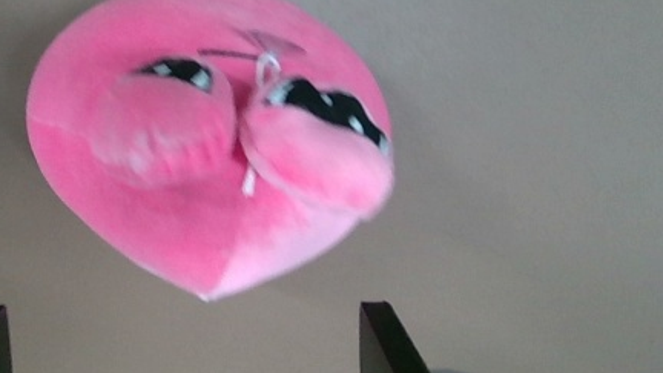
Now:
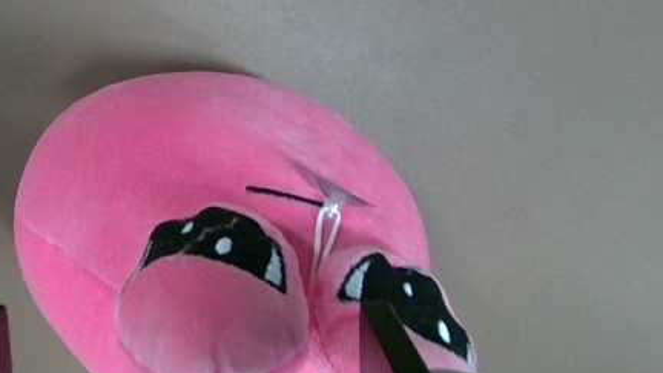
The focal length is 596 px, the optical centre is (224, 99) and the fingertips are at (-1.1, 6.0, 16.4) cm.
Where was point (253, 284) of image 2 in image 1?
[182, 86]
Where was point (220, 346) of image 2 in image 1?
[152, 123]
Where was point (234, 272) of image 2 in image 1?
[166, 79]
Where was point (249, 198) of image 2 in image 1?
[199, 57]
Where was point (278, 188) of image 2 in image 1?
[224, 48]
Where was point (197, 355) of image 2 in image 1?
[134, 129]
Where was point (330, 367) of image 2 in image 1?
[259, 155]
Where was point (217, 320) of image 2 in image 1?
[150, 107]
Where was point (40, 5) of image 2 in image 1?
out of view
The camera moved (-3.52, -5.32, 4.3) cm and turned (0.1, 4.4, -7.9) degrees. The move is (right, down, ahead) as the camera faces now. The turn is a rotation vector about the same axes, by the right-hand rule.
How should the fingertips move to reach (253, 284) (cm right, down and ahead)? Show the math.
Same point in image 1: (182, 86)
Lens distortion: small
Without the rotation = (182, 86) rotated by (-0.1, -4.4, 7.9) degrees = (138, 78)
Disparity in y = 78 - 284 = -206 px
Pixels from centre = 78 - 99 = -21 px
Depth = (focal length · move down - pixels from centre · move ahead) / disparity = (596 · (-5.32) - (-21) · 4.3) / (-206) = (-3170.72 - (-90.3)) / (-206) = -3080.42 / (-206) = 15.0 cm
Right of the camera = (x - centre x) · depth / focal length = (253 - 224) · 15.0 / 596 = 0.7 cm
Down from the camera = (y - centre y) · depth / focal length = (284 - 99) · 15.0 / 596 = 4.7 cm
Offset = (right, down, depth) - fingertips = (0.7, 4.7, 15.0) - (-1.1, 6.0, 16.4) = (1.8, -1.3, -1.4) cm
Between the fingers? maybe
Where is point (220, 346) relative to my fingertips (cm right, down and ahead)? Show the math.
Same point in image 1: (152, 123)
Lens distortion: small
Without the rotation = (152, 123) rotated by (-0.1, -4.4, 7.9) degrees = (102, 111)
Disparity in y = 111 - 346 = -235 px
Pixels from centre = 111 - 99 = 12 px
Depth = (focal length · move down - pixels from centre · move ahead) / disparity = (596 · (-5.32) - 12 · 4.3) / (-235) = (-3170.72 - 51.6) / (-235) = -3222.32 / (-235) = 13.7 cm
Right of the camera = (x - centre x) · depth / focal length = (220 - 224) · 13.7 / 596 = -0.1 cm
Down from the camera = (y - centre y) · depth / focal length = (346 - 99) · 13.7 / 596 = 5.7 cm
Offset = (right, down, depth) - fingertips = (-0.1, 5.7, 13.7) - (-1.1, 6.0, 16.4) = (1.0, -0.3, -2.7) cm
Between the fingers? maybe
